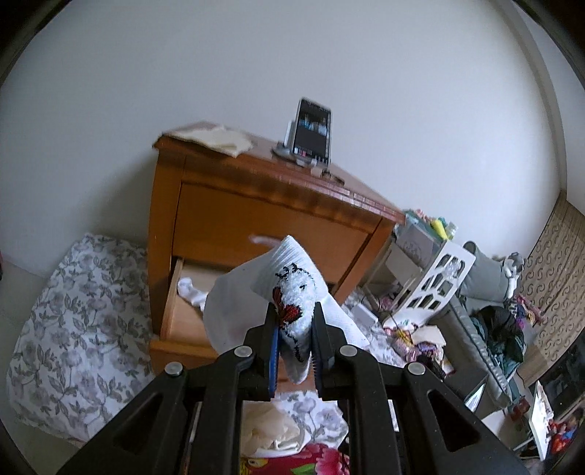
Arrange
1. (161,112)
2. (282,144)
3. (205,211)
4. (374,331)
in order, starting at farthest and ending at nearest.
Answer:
(374,331)
(161,112)
(282,144)
(205,211)

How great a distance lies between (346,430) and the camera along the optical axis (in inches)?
17.67

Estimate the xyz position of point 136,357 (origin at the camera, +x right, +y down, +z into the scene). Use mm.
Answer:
(-381, 260, 407)

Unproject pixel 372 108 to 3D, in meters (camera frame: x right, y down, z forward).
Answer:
(0.284, -0.503, 0.637)

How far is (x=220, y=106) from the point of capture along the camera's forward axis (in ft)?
1.813

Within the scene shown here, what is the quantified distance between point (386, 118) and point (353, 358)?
856mm

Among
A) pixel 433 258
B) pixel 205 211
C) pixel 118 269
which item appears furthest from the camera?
pixel 433 258

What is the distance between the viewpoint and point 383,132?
695 mm

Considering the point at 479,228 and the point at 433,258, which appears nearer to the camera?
the point at 433,258

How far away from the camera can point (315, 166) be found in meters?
0.365

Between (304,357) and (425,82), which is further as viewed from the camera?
(425,82)

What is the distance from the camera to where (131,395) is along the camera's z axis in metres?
0.326

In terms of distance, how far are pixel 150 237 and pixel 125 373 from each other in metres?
0.341

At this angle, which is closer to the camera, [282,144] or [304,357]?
[304,357]

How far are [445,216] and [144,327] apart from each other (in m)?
1.390

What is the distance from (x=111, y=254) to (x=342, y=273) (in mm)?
764

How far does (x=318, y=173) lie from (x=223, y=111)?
441 millimetres

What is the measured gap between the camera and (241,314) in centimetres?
12.9

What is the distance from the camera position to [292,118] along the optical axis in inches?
24.47

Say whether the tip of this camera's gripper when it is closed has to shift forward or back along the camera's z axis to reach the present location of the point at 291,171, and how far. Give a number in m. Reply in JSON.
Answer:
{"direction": "forward", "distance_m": 0.193}

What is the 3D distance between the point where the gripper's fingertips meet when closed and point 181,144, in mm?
268

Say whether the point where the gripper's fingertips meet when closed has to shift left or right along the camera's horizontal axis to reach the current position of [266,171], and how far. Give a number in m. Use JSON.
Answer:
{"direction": "left", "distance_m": 0.036}

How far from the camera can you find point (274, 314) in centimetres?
10.5

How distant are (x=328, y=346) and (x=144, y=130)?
0.778m

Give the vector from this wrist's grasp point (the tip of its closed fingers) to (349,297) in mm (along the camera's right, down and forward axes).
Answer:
(262, 173, 847)

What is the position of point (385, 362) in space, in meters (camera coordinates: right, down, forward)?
(0.356, 0.420, 0.720)

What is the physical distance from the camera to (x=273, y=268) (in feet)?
0.388
